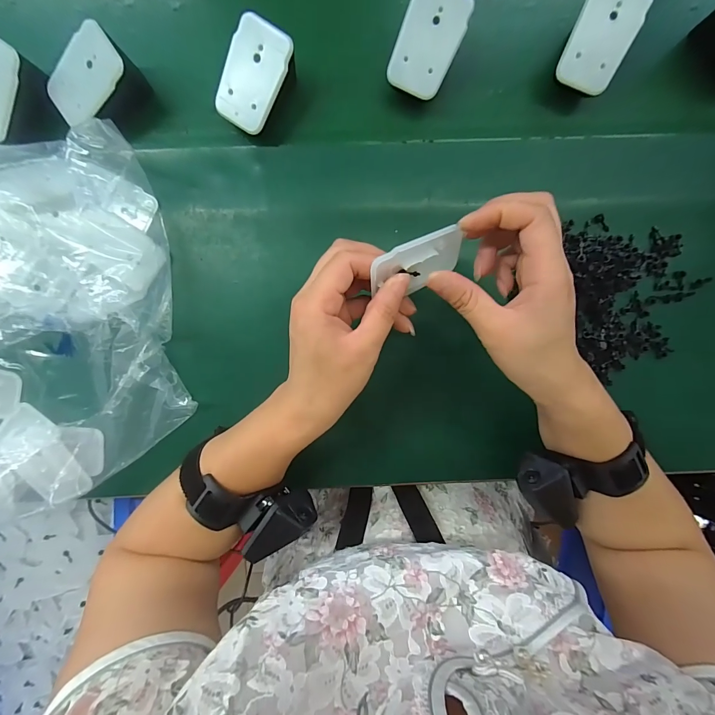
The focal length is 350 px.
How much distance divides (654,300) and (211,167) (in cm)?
39.6

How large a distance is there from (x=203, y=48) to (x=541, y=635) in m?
0.487

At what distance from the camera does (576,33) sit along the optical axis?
0.858 ft

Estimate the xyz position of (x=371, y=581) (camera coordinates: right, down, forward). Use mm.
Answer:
(8, 134, 211)

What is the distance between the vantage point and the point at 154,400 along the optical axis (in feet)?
0.985

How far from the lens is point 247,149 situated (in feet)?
0.964

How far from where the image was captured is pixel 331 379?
213mm

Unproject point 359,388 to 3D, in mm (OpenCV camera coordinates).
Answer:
(1, 20, 226)

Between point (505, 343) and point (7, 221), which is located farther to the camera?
point (7, 221)

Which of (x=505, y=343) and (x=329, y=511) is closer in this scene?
(x=505, y=343)

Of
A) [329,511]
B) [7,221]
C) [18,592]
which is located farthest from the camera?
[18,592]

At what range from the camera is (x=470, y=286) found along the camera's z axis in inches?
8.64

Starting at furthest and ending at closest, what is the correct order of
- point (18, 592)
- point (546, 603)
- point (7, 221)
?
point (18, 592) → point (7, 221) → point (546, 603)

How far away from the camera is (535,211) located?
19.8cm

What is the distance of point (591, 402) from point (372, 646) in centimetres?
19.6

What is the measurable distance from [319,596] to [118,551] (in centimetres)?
15.9

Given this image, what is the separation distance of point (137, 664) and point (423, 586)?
16.0 cm

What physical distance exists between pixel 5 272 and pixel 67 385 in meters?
0.099

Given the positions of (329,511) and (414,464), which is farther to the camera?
(329,511)

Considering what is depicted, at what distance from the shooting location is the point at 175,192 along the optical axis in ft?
0.957

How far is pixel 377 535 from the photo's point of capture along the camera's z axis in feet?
1.072

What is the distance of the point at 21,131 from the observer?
273mm

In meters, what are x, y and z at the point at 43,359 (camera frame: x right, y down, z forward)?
(-0.271, 0.002, 0.302)
